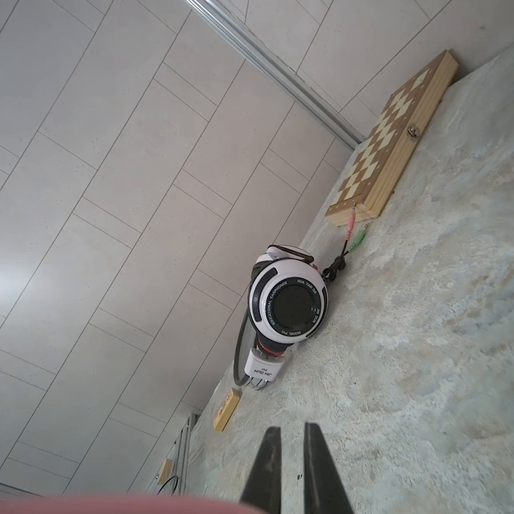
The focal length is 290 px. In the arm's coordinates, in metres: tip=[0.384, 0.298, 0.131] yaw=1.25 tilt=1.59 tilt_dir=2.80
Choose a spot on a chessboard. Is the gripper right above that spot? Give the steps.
Chessboard: pixel (376, 170)
Spot straight below the gripper: below the picture
Error right in the picture ≈ 0.105 m
Error up in the picture ≈ 0.340 m
Picture right, in the arm's axes = (cos(yaw), sin(yaw)) = (cos(1.25), sin(1.25)) = (0.315, 0.949)
Picture up, in the arm's axes = (-sin(yaw), cos(yaw)) = (-0.949, 0.315)
Move = error right × picture right + error up × picture up = 0.105 × (0.315, 0.949) + 0.340 × (-0.949, 0.315) = (-0.290, 0.207) m
Target = tip + move = (0.384, 0.298) + (-0.290, 0.207) = (0.094, 0.505) m
Distance to move = √((-0.290)² + 0.207²) = 0.356 m
Lined up (within 0.02 m)? 0.356 ≥ 0.02, so no
